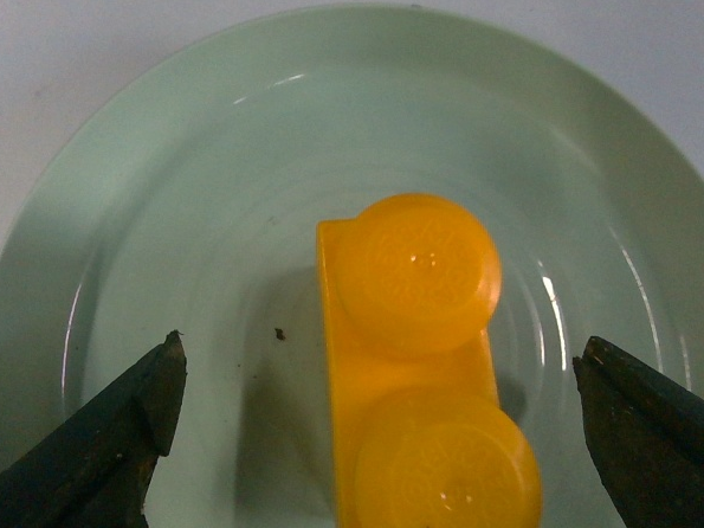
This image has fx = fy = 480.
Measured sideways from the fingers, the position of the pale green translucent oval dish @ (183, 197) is 5.0 centimeters to the left.
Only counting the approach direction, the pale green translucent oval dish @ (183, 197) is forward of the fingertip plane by 4.6 centimeters.
